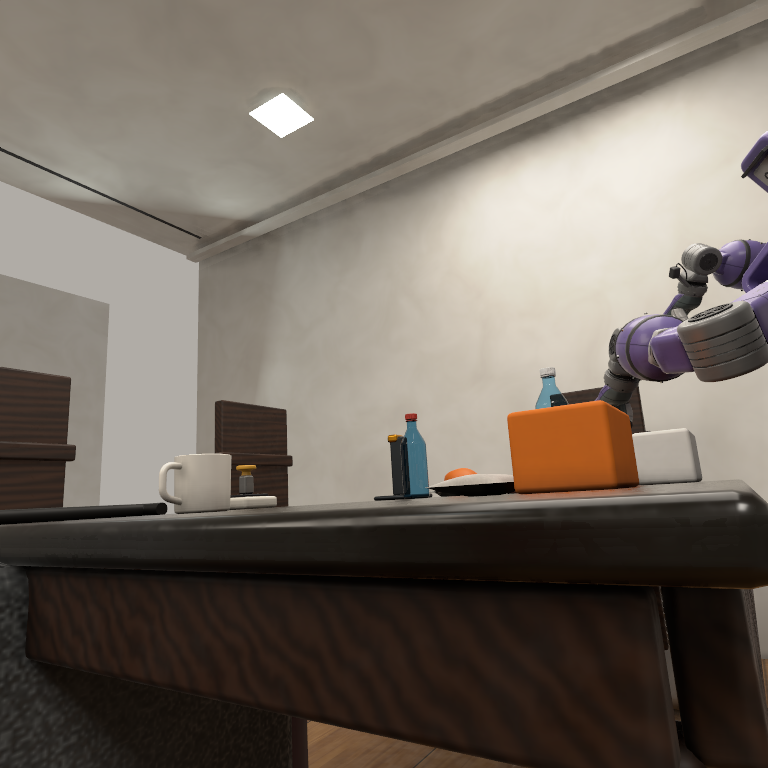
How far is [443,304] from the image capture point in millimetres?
3517

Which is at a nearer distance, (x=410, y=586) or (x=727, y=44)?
(x=410, y=586)

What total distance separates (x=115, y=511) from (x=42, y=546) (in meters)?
0.410

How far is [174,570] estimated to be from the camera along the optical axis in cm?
46.0

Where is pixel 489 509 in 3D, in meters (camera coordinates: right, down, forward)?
(0.060, 0.072, 0.308)

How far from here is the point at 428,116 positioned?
10.804ft

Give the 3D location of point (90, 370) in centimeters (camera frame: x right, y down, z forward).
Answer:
(-306.4, -14.1, 562.6)

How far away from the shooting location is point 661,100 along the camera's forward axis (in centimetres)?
295.0

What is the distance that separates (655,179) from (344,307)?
212.4cm

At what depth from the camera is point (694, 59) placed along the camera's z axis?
288.7cm

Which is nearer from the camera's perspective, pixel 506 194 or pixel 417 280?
pixel 506 194

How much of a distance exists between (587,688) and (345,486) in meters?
3.520

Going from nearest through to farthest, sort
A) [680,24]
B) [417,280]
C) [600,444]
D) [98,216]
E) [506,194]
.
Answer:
[600,444] → [680,24] → [506,194] → [417,280] → [98,216]

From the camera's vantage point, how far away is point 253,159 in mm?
3603

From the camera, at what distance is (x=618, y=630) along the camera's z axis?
27.7 cm

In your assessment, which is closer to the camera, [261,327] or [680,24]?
[680,24]

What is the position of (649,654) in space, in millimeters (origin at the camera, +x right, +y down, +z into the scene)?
(133, 136, 270)

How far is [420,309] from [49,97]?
7.990 ft

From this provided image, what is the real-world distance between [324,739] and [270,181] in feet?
11.151

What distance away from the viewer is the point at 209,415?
462.6 centimetres

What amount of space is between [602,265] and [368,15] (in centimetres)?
174.9

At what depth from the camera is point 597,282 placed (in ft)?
9.835

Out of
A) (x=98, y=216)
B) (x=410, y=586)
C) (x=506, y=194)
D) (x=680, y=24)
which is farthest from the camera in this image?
(x=98, y=216)
